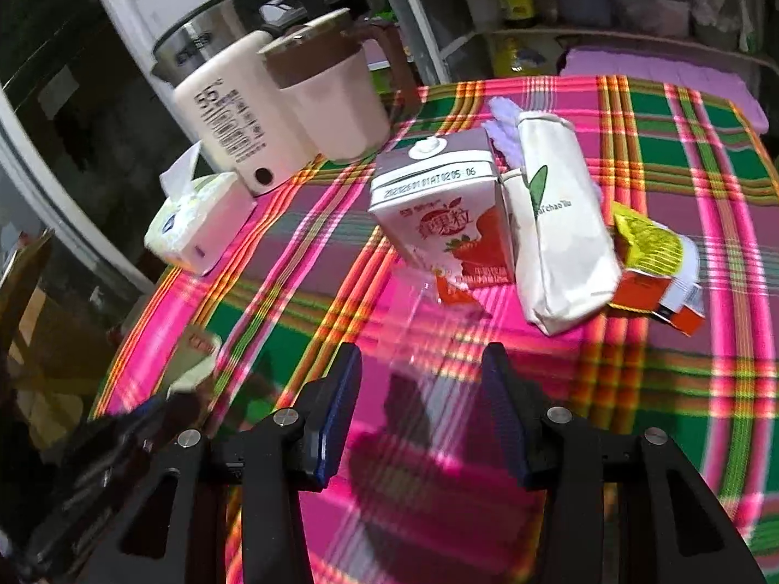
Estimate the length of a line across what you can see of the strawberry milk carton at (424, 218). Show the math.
Real size ≈ 4.8 cm
Edges: (381, 227), (503, 203)
Size in the image = √((503 - 381)² + (227 - 203)²) = 124 px
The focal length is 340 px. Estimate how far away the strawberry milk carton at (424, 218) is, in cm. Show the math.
Depth = focal length · real size / size in the image = 340 · 4.8 / 124 = 13.2 cm
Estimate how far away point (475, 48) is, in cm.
95.3
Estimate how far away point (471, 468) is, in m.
0.117
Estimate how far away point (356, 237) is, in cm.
22.7
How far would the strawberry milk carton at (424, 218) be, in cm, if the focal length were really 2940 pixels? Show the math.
Depth = focal length · real size / size in the image = 2940 · 4.8 / 124 = 113.8 cm
